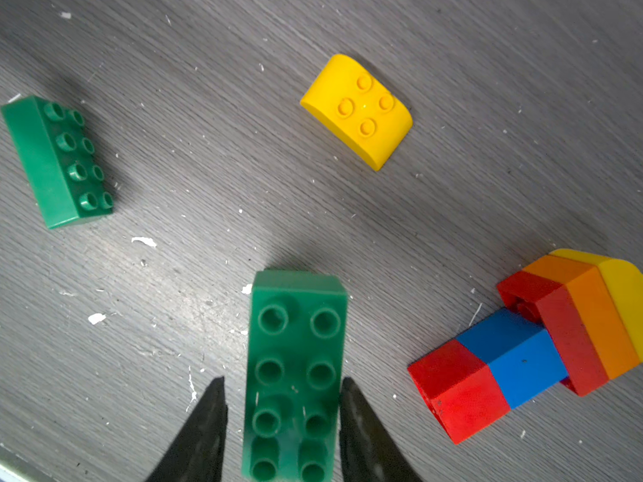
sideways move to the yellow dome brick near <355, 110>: Right 3.6 cm
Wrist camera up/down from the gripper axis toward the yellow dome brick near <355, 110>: Up
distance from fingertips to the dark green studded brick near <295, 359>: 1.5 cm
